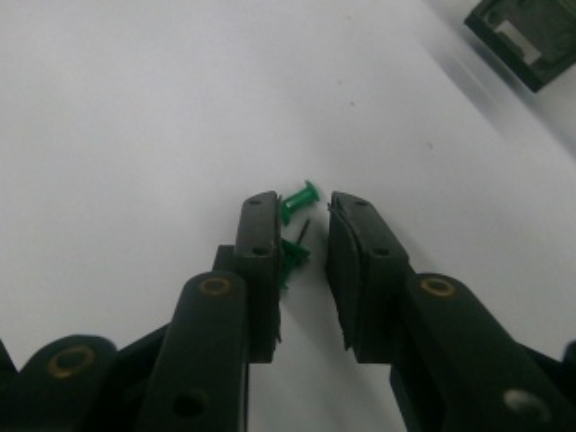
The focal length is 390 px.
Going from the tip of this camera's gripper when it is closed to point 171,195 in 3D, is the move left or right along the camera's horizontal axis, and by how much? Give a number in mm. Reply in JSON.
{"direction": "left", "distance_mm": 40}

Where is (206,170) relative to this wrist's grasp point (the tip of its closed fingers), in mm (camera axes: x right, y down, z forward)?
(-29, -20, 5)

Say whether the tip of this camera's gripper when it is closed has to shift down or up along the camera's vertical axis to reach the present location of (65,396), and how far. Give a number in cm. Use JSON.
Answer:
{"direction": "down", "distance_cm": 1.8}

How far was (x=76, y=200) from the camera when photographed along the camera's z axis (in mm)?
120

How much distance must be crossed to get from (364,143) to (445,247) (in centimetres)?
3.7

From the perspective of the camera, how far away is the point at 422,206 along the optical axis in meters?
0.111

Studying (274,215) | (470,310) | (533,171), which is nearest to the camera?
(470,310)

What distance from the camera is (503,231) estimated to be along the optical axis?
108 millimetres

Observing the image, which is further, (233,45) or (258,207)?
(233,45)

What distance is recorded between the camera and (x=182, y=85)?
122 millimetres

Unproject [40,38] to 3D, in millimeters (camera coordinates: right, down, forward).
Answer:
(-84, -60, 129)

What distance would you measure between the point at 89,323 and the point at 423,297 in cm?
9.7

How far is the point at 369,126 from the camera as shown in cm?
11.5

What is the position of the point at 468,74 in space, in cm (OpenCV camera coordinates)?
(5.2, -4.1, 11.5)

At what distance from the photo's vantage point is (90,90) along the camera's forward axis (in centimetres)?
12.5

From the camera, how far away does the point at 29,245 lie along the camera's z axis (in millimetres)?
119

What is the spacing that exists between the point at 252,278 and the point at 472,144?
0.076m

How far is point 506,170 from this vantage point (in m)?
0.110

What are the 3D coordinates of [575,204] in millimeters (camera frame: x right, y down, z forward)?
(77, -3, 107)

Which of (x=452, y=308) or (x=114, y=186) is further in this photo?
(x=114, y=186)

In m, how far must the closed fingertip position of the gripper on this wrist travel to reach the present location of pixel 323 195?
0.014

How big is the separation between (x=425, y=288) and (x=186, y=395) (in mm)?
42

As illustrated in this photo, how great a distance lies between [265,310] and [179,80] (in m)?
0.083

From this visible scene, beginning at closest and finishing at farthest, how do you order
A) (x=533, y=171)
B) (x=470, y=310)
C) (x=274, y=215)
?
(x=470, y=310), (x=274, y=215), (x=533, y=171)

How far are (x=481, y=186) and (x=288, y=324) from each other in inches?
2.59

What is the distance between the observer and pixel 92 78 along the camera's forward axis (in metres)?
0.125

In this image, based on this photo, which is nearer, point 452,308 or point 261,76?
point 452,308
